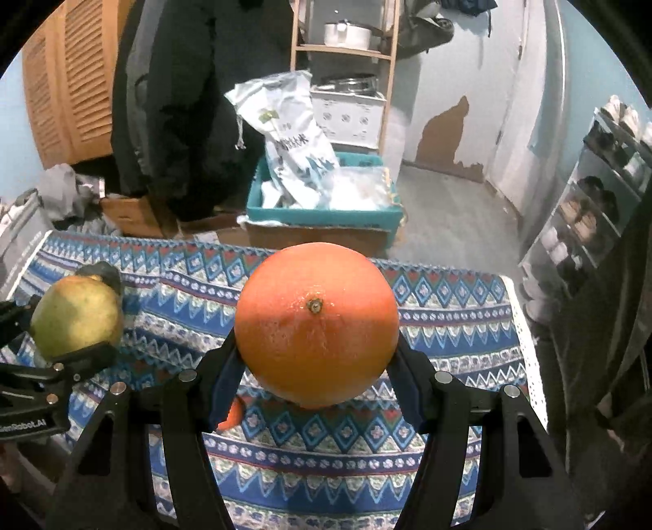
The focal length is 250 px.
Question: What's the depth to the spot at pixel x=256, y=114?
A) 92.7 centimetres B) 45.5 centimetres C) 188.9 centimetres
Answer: B) 45.5 centimetres

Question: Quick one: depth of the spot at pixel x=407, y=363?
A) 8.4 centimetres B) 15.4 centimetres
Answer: A) 8.4 centimetres

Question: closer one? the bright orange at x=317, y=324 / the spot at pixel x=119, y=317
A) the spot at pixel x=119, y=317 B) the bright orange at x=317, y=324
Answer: B) the bright orange at x=317, y=324

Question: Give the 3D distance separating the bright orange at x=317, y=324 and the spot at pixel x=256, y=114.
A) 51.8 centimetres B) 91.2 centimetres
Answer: A) 51.8 centimetres

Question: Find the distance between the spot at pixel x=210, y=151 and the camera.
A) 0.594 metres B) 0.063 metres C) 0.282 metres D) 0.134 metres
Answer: A) 0.594 metres

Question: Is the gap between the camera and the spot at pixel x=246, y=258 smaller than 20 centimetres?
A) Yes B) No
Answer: B) No

